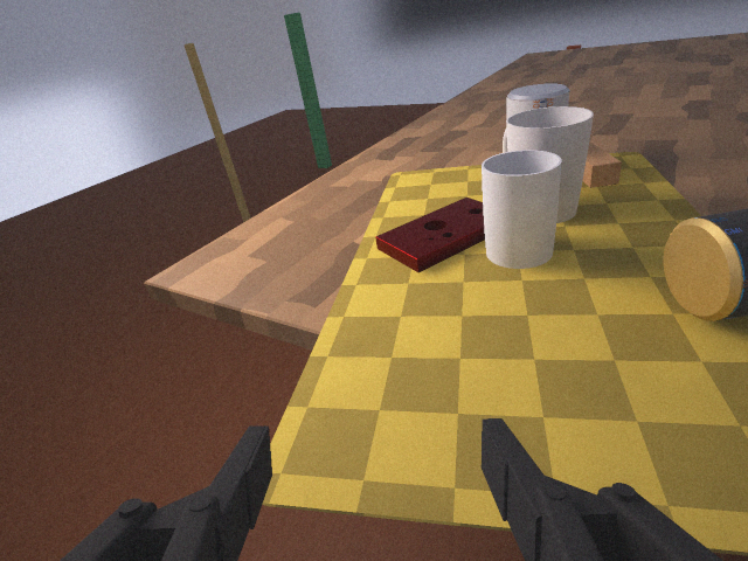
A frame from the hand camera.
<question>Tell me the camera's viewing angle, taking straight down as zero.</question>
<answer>59°</answer>
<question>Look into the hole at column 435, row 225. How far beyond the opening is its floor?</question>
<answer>0.6cm</answer>
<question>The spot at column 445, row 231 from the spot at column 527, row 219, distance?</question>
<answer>10.1cm</answer>
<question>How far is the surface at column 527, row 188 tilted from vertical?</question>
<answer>0°</answer>
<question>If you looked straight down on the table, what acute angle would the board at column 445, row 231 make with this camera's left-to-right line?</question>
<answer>33°</answer>
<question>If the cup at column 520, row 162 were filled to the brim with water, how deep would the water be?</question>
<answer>8.6cm</answer>
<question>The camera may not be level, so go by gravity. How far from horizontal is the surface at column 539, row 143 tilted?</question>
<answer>87°</answer>
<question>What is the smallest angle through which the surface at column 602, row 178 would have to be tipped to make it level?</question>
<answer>90°</answer>
